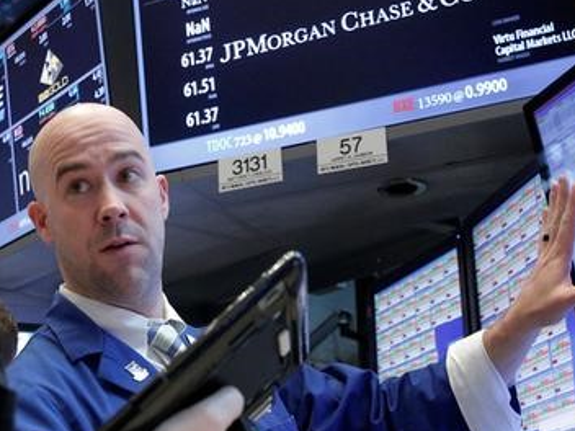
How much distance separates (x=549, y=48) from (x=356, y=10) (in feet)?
1.64

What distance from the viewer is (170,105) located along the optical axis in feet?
9.59

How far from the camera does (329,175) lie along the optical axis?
9.03ft

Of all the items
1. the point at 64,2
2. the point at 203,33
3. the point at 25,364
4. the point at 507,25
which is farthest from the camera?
the point at 64,2

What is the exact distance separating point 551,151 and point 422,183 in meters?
0.77

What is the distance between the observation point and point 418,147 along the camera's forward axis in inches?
101

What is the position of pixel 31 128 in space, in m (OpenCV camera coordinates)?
(-0.83, -0.28, 3.56)

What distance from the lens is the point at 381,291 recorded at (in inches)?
120

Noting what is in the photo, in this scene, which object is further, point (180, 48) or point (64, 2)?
point (64, 2)

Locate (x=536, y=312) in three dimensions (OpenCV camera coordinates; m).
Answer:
(0.39, 0.15, 1.73)

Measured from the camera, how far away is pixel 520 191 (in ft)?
7.45

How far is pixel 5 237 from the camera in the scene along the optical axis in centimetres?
349

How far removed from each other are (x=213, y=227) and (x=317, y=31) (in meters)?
0.74

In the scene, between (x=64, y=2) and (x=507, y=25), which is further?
(x=64, y=2)

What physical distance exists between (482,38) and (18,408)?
137cm

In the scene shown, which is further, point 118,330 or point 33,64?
point 33,64

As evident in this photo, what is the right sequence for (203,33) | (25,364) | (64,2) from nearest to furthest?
(25,364) → (203,33) → (64,2)

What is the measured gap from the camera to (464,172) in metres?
2.74

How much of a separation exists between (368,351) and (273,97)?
0.79m

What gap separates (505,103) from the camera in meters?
2.40

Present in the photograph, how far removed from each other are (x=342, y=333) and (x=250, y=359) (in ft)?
7.10

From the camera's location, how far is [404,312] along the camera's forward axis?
2.87 metres

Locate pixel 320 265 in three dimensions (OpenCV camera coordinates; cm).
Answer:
(11, 16, 351)
